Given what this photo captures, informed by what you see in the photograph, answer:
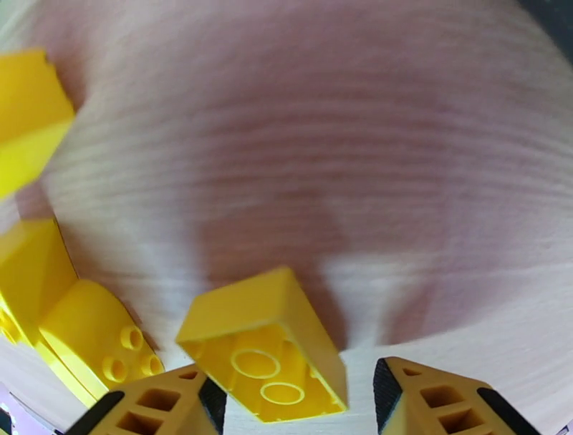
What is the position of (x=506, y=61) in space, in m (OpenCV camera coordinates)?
(0.054, -0.042, 0.053)

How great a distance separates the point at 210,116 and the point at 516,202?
0.088 metres

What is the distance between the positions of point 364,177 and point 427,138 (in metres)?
0.019

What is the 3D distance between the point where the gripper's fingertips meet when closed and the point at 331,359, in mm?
12

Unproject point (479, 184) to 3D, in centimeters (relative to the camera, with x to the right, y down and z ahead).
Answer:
(4.9, -1.1, 6.9)

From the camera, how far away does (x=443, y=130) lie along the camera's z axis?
0.210 feet

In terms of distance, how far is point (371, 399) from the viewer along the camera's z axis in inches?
4.52

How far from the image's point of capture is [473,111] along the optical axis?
2.39 inches

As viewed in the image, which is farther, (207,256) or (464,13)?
(207,256)

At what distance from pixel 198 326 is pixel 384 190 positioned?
0.058 m

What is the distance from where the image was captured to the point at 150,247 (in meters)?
0.085

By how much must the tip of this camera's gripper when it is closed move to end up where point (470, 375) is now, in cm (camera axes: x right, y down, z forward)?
(7.7, 2.0, 1.7)

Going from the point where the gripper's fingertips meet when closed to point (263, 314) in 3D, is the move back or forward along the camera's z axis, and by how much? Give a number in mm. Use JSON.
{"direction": "back", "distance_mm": 22}

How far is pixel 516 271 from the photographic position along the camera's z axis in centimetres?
8.0

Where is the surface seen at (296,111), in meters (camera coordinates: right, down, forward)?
(0.000, -0.026, 0.065)

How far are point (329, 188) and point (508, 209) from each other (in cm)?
5.4

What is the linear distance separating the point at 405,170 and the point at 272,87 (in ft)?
0.122

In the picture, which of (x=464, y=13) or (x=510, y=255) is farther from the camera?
(x=510, y=255)

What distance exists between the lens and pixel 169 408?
71mm

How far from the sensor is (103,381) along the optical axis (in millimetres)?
75

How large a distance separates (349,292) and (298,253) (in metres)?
0.020

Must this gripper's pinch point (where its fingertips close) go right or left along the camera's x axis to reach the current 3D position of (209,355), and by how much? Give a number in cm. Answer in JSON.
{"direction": "left", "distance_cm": 2.6}

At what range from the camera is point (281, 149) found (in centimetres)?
7.0

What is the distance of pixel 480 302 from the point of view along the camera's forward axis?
8.7cm

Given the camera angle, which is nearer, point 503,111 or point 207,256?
point 503,111
